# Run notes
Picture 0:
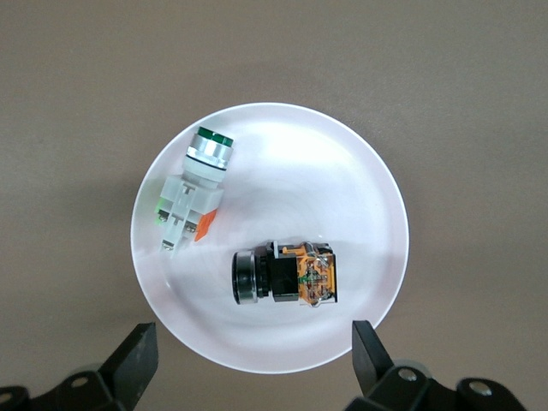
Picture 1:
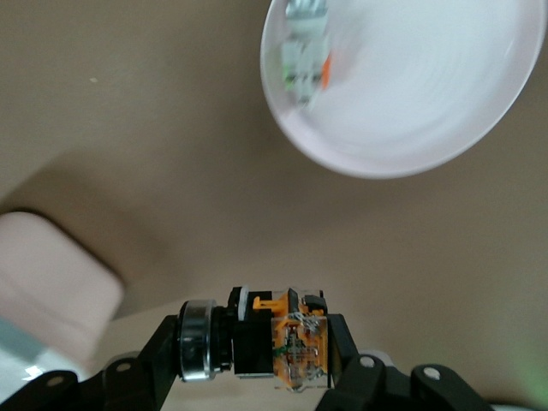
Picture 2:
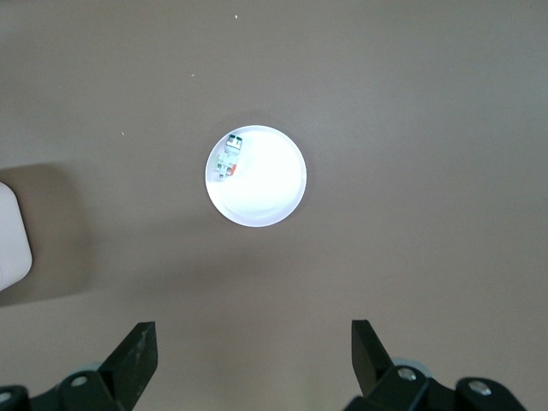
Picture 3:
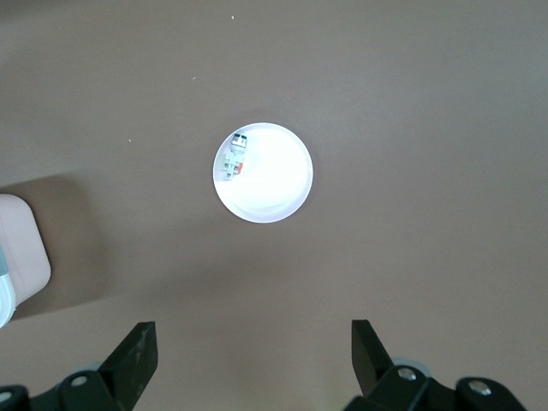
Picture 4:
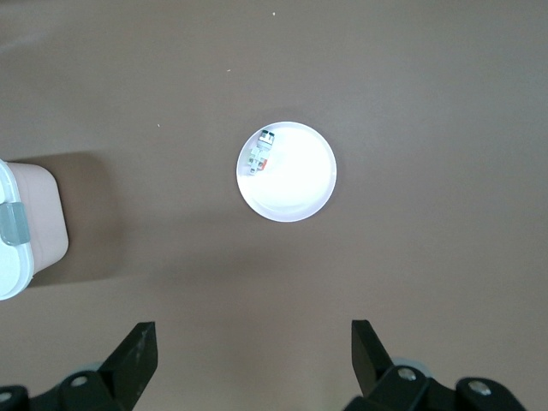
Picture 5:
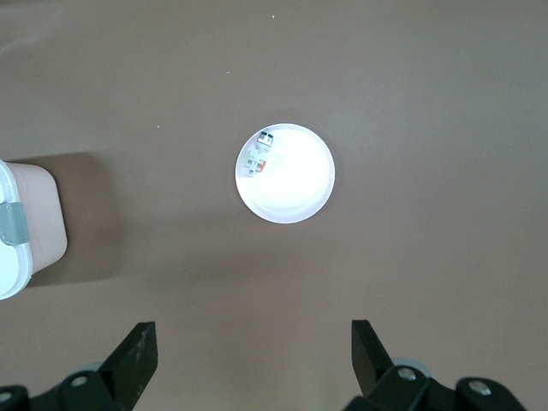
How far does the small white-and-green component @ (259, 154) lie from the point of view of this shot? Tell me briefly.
Close to 59.4 centimeters.

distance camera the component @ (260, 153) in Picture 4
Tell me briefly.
About 59.1 centimeters from the camera.

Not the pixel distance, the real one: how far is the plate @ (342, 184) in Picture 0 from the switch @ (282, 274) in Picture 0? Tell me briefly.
About 7.2 centimeters.

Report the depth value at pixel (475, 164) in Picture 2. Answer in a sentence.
It's roughly 62.3 centimeters from the lens.

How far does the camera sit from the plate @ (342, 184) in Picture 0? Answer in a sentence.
That's 22.3 centimeters.

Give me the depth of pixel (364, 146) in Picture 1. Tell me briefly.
Depth: 28.9 centimeters.

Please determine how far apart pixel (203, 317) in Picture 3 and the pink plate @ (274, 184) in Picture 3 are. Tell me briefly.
Around 30.5 centimeters.

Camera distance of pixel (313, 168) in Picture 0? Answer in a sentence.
Pixel (313, 168) in Picture 0 sits about 22.3 centimeters away.

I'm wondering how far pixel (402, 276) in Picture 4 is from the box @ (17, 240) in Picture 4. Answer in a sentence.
It's about 66.2 centimeters.

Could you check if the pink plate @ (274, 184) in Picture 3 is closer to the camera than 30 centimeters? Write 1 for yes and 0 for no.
0

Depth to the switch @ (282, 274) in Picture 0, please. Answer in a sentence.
The switch @ (282, 274) in Picture 0 sits about 21.1 centimeters away.

